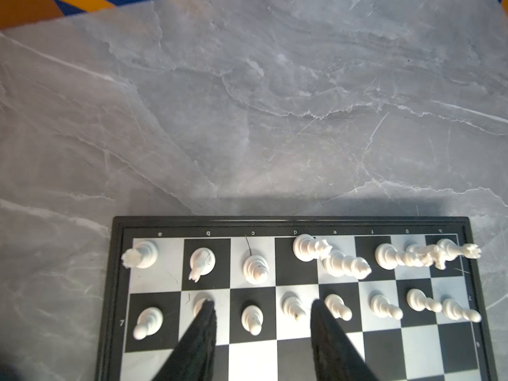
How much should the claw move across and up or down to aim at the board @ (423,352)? Right: 135 millimetres, then down: 116 millimetres.
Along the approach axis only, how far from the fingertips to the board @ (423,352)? About 49 millimetres.
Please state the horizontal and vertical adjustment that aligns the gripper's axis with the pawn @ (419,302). Right: 129 millimetres, then down: 79 millimetres.
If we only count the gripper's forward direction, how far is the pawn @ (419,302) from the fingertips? About 64 millimetres.
